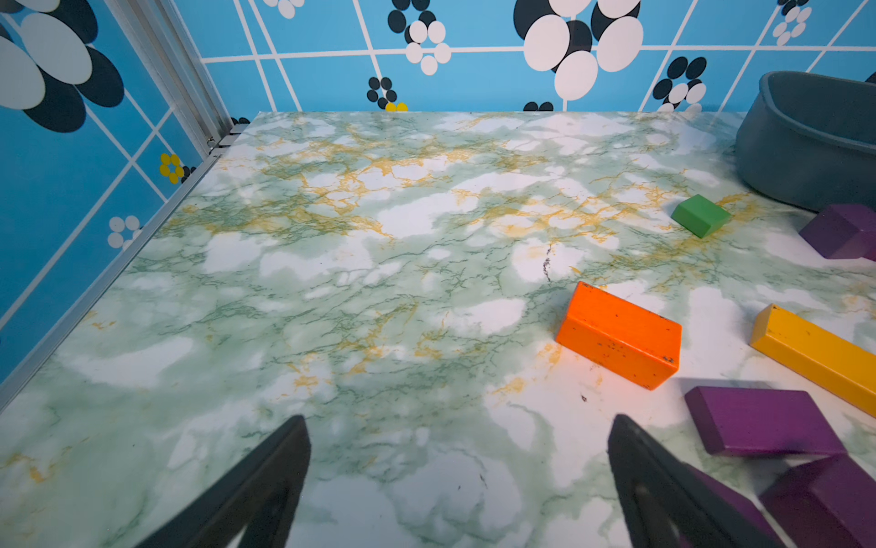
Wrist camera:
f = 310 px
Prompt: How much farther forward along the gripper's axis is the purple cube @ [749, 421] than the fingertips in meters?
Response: ~0.041m

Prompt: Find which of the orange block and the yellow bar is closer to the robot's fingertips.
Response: the orange block

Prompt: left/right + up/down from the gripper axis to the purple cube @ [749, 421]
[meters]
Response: 0.151m right, 0.053m down

